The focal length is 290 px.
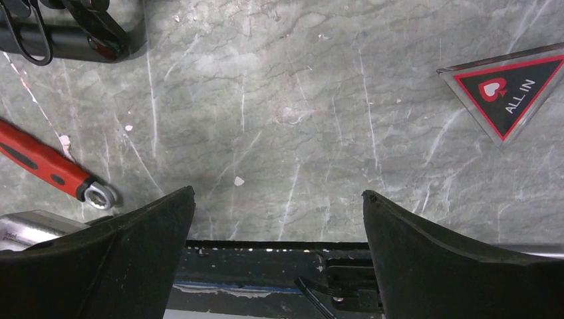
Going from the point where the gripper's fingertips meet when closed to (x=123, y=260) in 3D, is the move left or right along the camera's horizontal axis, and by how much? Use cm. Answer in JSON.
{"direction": "left", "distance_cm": 4.4}

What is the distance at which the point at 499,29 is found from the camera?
6.30 inches

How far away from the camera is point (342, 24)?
17.5cm

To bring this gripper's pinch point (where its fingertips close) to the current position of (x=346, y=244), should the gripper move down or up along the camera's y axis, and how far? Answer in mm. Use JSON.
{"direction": "down", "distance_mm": 62}

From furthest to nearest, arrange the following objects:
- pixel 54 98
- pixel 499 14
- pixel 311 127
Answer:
pixel 54 98 > pixel 311 127 > pixel 499 14

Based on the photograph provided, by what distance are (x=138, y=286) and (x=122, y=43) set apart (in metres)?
0.164

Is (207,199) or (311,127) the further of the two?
(207,199)

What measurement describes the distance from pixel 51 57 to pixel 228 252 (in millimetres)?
226

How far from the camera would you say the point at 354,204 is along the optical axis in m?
0.241

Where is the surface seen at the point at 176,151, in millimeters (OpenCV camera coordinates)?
(-97, -6, 252)

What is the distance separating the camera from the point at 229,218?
281mm

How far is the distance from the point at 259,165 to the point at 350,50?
0.375 ft

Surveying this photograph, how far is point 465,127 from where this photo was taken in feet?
0.625

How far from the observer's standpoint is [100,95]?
0.238m

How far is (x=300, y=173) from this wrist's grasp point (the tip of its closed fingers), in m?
0.089

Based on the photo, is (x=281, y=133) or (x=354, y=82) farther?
(x=281, y=133)

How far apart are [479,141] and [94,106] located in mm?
302

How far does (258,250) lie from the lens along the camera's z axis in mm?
294

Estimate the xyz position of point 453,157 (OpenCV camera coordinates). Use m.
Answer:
(0.118, 0.000, 0.203)

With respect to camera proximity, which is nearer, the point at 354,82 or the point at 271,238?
the point at 354,82

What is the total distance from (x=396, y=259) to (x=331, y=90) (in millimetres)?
126

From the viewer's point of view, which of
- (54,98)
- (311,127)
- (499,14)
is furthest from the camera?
(54,98)

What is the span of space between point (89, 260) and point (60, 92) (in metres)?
0.241

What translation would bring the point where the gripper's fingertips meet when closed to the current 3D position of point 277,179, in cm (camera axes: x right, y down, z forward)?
(-0.3, 0.0, 9.5)

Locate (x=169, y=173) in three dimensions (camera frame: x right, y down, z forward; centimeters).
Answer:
(-10.9, 1.4, 26.7)

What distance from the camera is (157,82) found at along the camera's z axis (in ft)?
0.727

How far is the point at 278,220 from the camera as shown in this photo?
26.9cm
